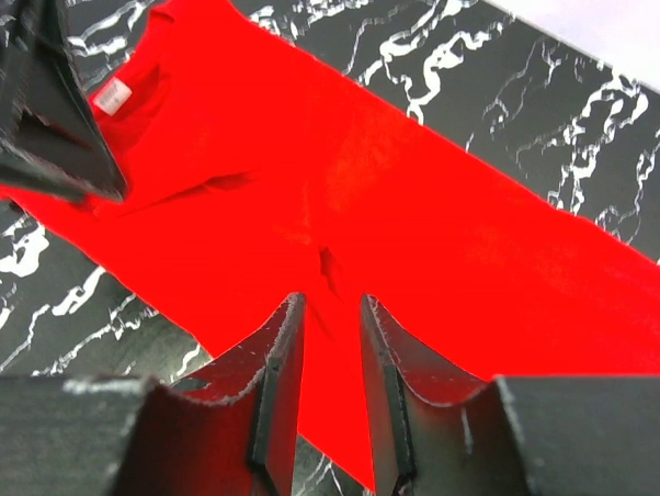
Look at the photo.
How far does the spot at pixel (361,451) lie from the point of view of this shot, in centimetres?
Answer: 25.2 cm
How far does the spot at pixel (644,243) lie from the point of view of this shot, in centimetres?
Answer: 30.0 cm
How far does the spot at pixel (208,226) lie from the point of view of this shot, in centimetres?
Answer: 29.9 cm
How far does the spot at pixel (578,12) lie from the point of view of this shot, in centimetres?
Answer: 34.4 cm
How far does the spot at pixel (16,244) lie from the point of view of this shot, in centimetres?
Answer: 30.9 cm
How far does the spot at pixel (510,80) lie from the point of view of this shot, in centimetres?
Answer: 35.1 cm
